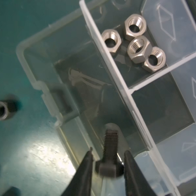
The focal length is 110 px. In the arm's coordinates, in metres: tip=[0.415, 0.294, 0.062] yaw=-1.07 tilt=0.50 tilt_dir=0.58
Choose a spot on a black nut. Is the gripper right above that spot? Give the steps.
Black nut: at (1, 110)
Spot straight below the gripper: (107, 138)
Gap right in the image ≈ -0.131 m
Gap up in the image ≈ 0.034 m
Image right, in the arm's axes = (cos(yaw), sin(yaw)) = (cos(-1.07), sin(-1.07)) = (0.480, -0.877)
Image up, in the arm's axes = (-sin(yaw), cos(yaw)) = (0.877, 0.480)
Move = gap right × image right + gap up × image up = -0.131 × (0.480, -0.877) + 0.034 × (0.877, 0.480) = (-0.033, 0.131) m
Goal = tip + move = (0.415, 0.294) + (-0.033, 0.131) = (0.382, 0.425) m
Distance to move = √((-0.033)² + 0.131²) = 0.135 m
Lined up (within 0.02 m)? 0.135 ≥ 0.02, so no
